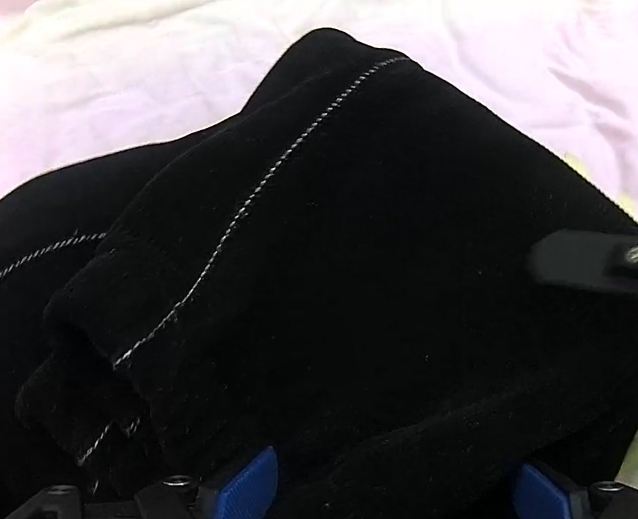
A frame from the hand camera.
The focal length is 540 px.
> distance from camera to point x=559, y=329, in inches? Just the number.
6.2
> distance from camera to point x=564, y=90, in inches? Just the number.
13.4
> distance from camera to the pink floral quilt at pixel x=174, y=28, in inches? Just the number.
14.1
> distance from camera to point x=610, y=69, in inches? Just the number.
14.5
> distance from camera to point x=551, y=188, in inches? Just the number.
7.3
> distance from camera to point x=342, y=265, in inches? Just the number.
6.8
